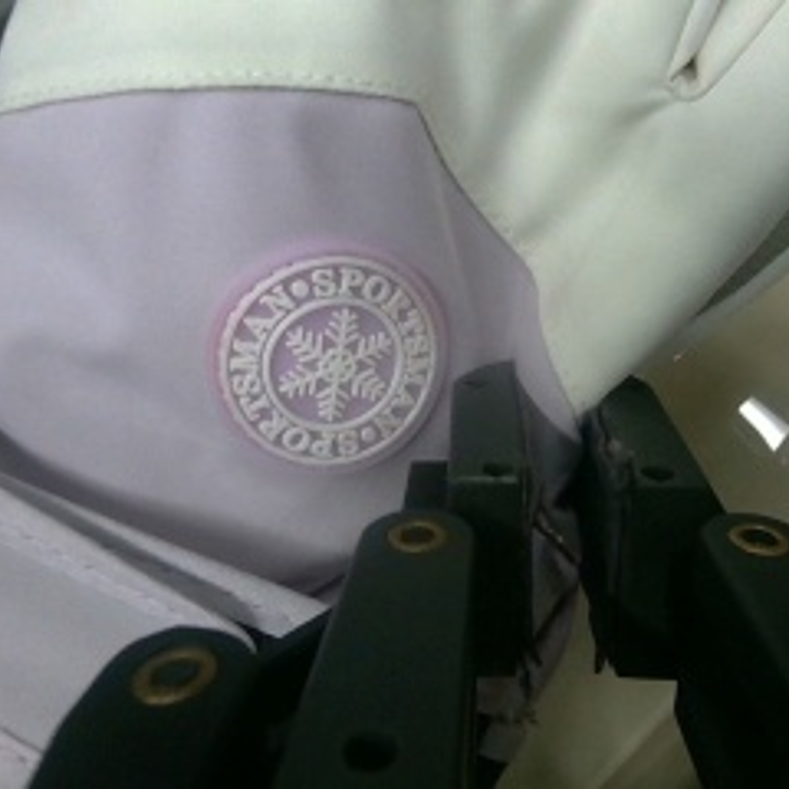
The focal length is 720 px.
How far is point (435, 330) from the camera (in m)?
0.09
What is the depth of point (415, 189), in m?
0.09
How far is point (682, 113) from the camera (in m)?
0.09
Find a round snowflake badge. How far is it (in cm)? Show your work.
Position in the image: (330, 336)
Opposite edges: (218, 361), (438, 361)
Size in the image = 438 − 218 = 220 px
Actual size ≈ 2.7 cm
Distance from the camera = focal length × actual size ÷ size in the image = 720 × 2.7 ÷ 220 = 8.8 cm
